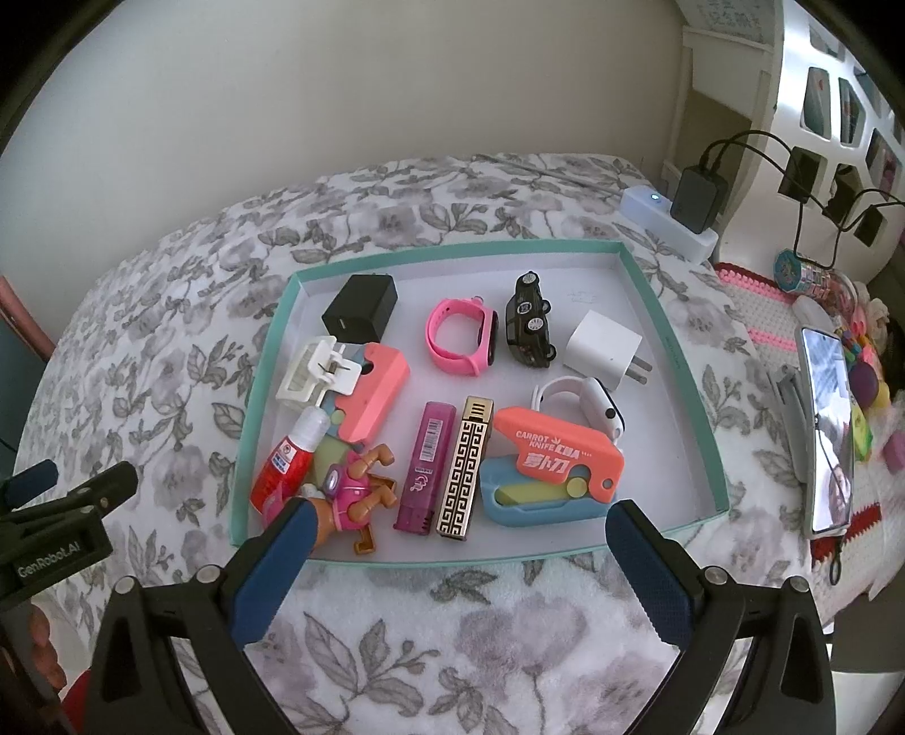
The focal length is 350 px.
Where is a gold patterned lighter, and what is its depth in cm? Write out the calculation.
Pixel: (473, 437)
Edge pixels: (449, 537), (483, 397)
Apparent size = sqrt((483 - 449)**2 + (537 - 397)**2) = 144 px
Physical size ~ 8.0 cm
Depth = focal length * physical size / apparent size = 350 * 8.0 / 144 = 19.4 cm
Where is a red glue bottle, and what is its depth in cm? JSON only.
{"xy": [284, 470], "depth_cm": 18.1}
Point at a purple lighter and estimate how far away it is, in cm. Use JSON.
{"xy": [422, 485], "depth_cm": 18.8}
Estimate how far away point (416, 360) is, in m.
0.242
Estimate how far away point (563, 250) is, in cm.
26.6
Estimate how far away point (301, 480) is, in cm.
18.7
